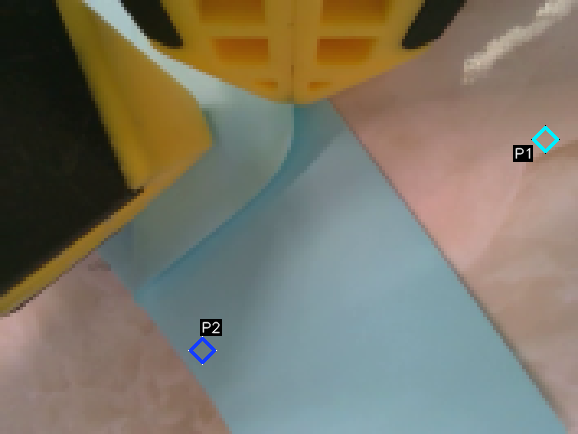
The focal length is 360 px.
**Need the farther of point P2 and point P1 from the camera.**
Point P2.

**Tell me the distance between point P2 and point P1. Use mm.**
120 millimetres.

